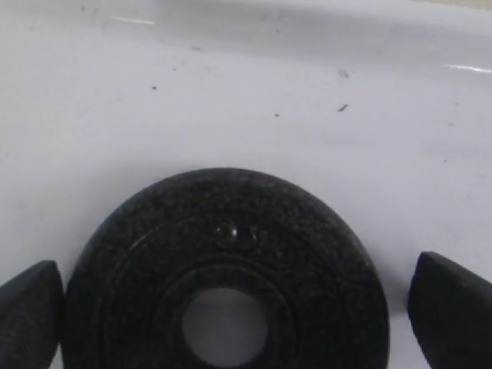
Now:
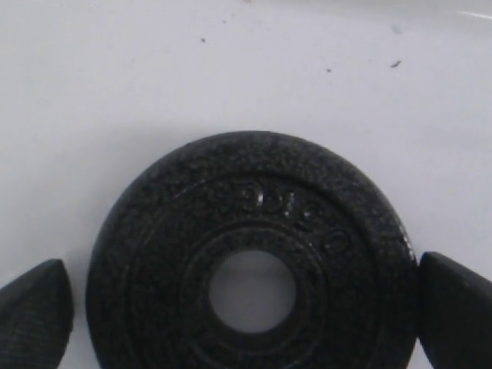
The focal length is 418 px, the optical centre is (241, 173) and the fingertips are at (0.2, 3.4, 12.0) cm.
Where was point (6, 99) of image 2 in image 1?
out of view
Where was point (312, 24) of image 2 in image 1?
[260, 69]
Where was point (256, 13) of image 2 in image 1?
[206, 59]
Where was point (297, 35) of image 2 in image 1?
[246, 79]
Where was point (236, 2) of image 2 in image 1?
[186, 49]
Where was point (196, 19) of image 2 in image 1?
[148, 65]
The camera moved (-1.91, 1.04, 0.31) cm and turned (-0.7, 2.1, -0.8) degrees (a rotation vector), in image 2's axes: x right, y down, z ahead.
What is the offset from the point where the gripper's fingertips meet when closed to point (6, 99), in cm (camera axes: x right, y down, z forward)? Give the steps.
In image 1: out of view, so can't triangulate
Depth by eye ≈ 12.3 cm
Right of the camera = (x - centre x) · depth / focal length = (6 - 241) · 12.3 / 418 = -6.9 cm
Down from the camera = (y - centre y) · depth / focal length = (99 - 173) · 12.3 / 418 = -2.2 cm
From the fingertips = (right, down, depth) - fingertips = (-6.9, -2.2, 12.3) - (0.2, 3.4, 12.0) = (-7.1, -5.6, 0.3) cm
Would the fingertips close on that exact spot? no
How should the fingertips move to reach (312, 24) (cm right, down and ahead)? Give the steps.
In image 1: (260, 69)
Lens distortion: small
Corrected for the turn = (260, 69) rotated by (0.7, -2.1, 0.8) degrees = (246, 64)
Shift in x = 246 - 312 = -66 px
Pixels from centre = 246 - 241 = 5 px
Depth = (focal length · move right - pixels from centre · move ahead) / shift = (418 · (-1.91) - 5 · 0.31) / (-66) = (-798.38 - 1.55) / (-66) = -799.93 / (-66) = 12.1 cm
Right of the camera = (x - centre x) · depth / focal length = (312 - 241) · 12.1 / 418 = 2.1 cm
Down from the camera = (y - centre y) · depth / focal length = (24 - 173) · 12.1 / 418 = -4.3 cm
From the fingertips = (right, down, depth) - fingertips = (2.1, -4.3, 12.1) - (0.2, 3.4, 12.0) = (1.9, -7.7, 0.1) cm
Would the fingertips close on that exact spot? no
